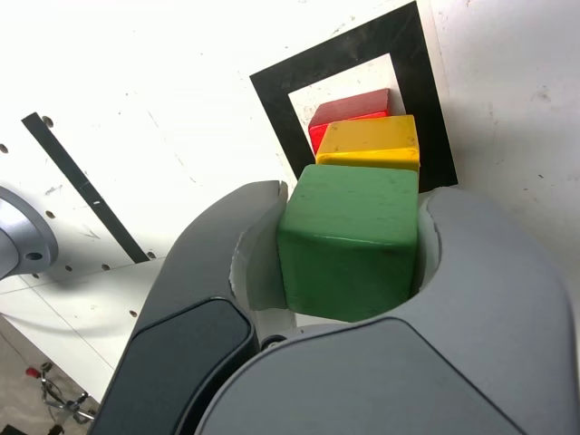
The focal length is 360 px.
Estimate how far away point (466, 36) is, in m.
0.17
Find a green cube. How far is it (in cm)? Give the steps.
Location: (347, 228)
Edge pixels: (277, 239), (415, 248)
Span in pixels = sqrt((415 - 277)^2 + (248 - 239)^2) = 138 px
Actual span: about 3.8 cm
Depth = focal length * actual span / span in pixels = 360 * 3.8 / 138 = 9.9 cm
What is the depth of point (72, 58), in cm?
23.4
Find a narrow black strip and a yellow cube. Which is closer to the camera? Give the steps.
Narrow black strip: pixel (33, 122), depth: about 27.2 cm
Yellow cube: pixel (381, 142), depth: about 14.0 cm
Compare the depths: 14.0 < 27.2
Closer: yellow cube
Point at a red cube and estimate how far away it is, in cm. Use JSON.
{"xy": [372, 104], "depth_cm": 18.0}
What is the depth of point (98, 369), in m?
0.49
